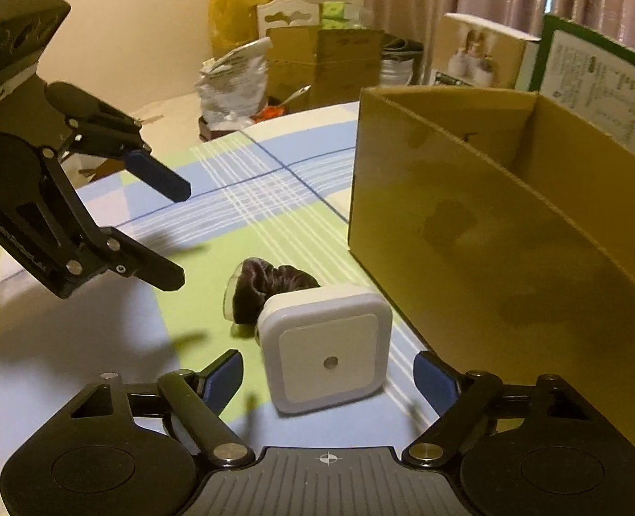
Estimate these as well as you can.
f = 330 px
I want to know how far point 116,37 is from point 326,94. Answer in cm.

~109.8 cm.

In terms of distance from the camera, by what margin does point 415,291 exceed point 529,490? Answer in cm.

~15.1 cm.

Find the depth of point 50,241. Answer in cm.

~10.9 cm.

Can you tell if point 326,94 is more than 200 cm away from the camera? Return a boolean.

False

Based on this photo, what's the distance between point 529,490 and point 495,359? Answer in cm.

~11.4 cm.

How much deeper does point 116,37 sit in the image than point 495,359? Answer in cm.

~97.2 cm.

